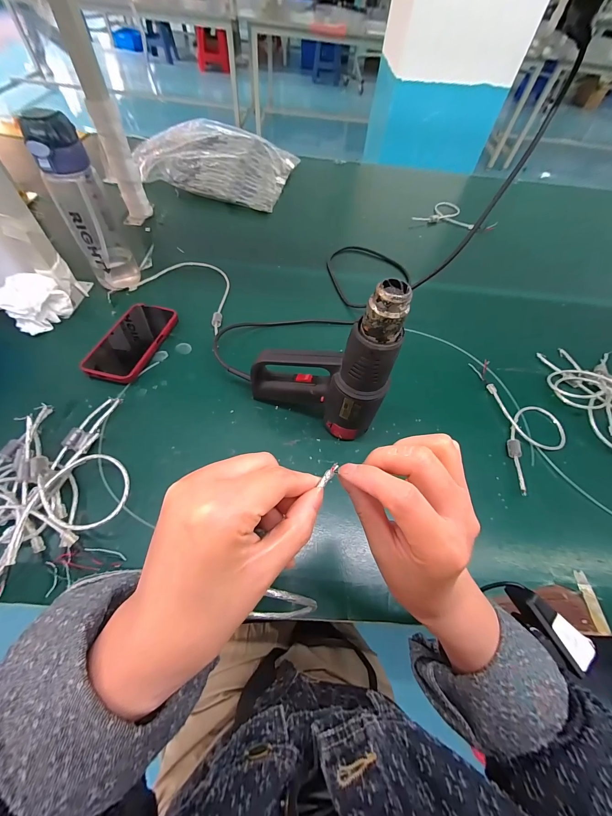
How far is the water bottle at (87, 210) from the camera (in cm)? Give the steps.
Opposite edges: (35, 108), (124, 288)
Physical span ≈ 32.7 cm
Span in pixels = sqrt((124 - 35)^2 + (288 - 108)^2) = 201 px
Focal length ≈ 300 px
Depth = focal length * physical span / span in pixels = 300 * 32.7 / 201 = 48.8 cm
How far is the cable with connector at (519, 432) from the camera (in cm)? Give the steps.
Opposite edges: (487, 382), (525, 495)
Physical span ≈ 18.8 cm
Span in pixels = sqrt((525 - 487)^2 + (495 - 382)^2) = 119 px
Depth = focal length * physical span / span in pixels = 300 * 18.8 / 119 = 47.4 cm
